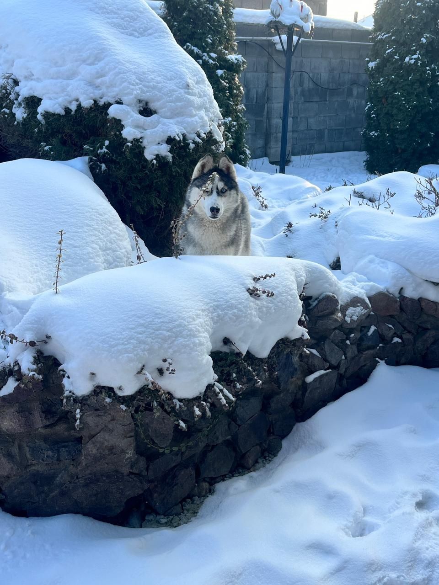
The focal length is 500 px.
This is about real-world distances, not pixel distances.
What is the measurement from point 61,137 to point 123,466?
10.9ft

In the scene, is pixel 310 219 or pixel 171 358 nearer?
pixel 171 358

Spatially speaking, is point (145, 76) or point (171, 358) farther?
point (145, 76)

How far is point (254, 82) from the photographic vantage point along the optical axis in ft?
37.5

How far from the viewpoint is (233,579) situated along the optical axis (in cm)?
229

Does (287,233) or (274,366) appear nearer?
(274,366)

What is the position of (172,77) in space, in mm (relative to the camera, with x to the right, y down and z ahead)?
(-468, -2143, 4953)

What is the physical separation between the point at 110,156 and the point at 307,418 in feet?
9.54

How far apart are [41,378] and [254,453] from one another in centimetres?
145

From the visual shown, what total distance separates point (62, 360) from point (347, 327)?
6.75ft

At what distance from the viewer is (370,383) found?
3.73m

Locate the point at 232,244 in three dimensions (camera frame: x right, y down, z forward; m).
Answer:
(0.13, -0.46, 4.80)

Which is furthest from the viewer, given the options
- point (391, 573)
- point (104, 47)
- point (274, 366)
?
point (104, 47)

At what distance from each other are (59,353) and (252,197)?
17.3 ft

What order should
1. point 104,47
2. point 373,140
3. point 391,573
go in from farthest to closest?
point 373,140 > point 104,47 > point 391,573

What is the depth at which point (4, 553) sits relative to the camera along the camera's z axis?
244 cm

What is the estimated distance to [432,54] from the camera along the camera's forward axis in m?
10.7

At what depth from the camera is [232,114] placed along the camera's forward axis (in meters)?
8.03

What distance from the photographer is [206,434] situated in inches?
116

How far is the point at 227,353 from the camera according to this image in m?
2.90

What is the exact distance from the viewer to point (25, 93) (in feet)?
15.3

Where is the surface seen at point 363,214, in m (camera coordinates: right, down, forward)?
(1.37, -0.75, 4.73)

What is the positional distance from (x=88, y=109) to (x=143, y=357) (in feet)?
9.74
